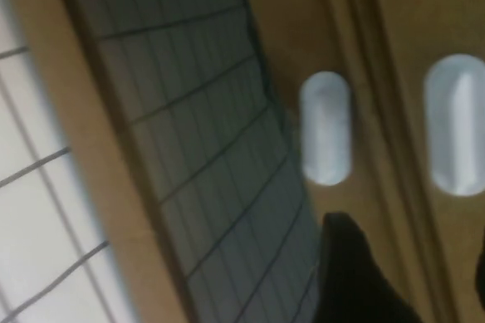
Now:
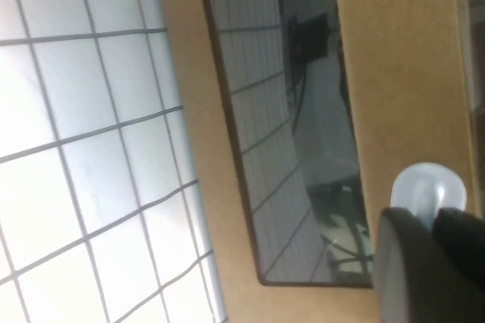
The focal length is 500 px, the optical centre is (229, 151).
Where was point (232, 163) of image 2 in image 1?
[140, 218]
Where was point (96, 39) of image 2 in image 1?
out of view
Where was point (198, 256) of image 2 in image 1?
out of view
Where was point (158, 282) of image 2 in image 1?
out of view
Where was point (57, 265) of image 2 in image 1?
out of view
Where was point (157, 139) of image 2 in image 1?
[32, 205]
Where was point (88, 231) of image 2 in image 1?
out of view
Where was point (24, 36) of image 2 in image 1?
out of view
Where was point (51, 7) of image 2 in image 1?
out of view
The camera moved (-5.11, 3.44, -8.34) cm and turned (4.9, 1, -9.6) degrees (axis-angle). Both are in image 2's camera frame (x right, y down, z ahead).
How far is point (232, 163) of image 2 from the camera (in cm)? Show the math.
In image 1: (140, 218)
Lens distortion: small
Without the rotation = (140, 218) rotated by (-4.9, -1, 9.6) degrees = (116, 245)
Shift in x = 116 − 232 = -116 px
Pixels from centre = 116 − 229 = -113 px
Depth = (focal length × move right − pixels from centre × move ahead) / shift = (500 × (-5.11) − (-113) × (-8.34)) / (-116) = (-2555 − 942.42) / (-116) = -3497.42 / (-116) = 30.2 cm
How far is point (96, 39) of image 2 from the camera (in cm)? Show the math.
In image 1: out of view, so can't triangulate
Depth ≈ 27.0 cm
